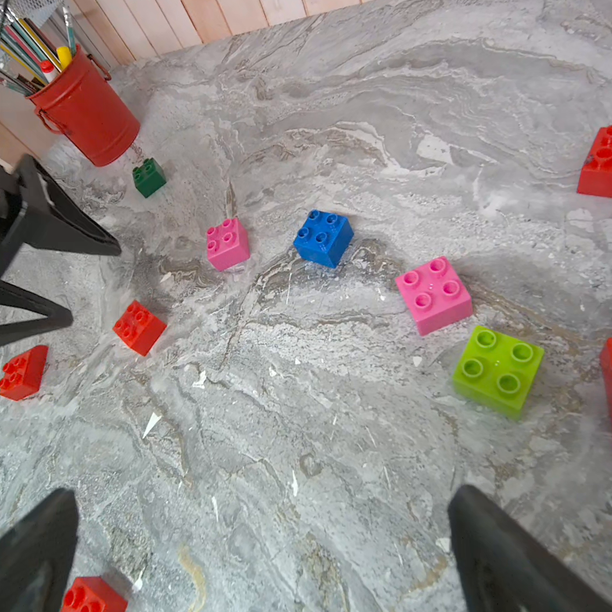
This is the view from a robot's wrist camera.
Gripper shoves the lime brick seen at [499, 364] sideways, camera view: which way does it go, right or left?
right

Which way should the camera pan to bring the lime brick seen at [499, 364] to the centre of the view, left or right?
right

